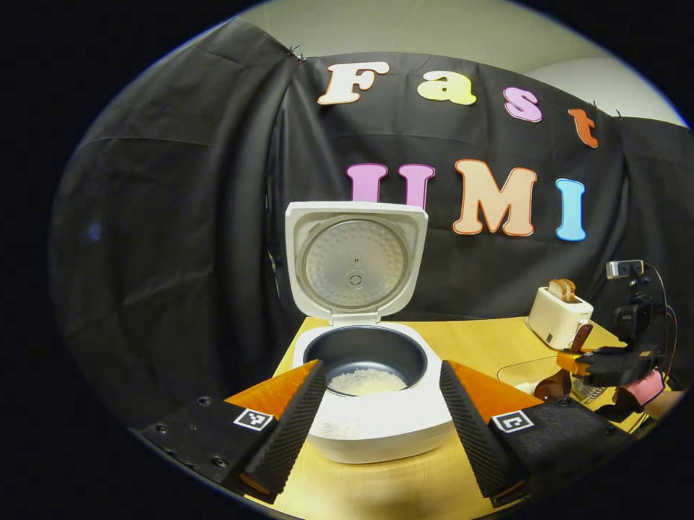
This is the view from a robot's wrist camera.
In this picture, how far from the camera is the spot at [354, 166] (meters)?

Approximately 0.739 meters.

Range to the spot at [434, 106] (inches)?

Approximately 23.5 inches.

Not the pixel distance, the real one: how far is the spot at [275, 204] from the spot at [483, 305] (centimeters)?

Approximately 88.7 centimeters.

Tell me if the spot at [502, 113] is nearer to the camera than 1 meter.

Yes.

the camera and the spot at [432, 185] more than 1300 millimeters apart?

No.

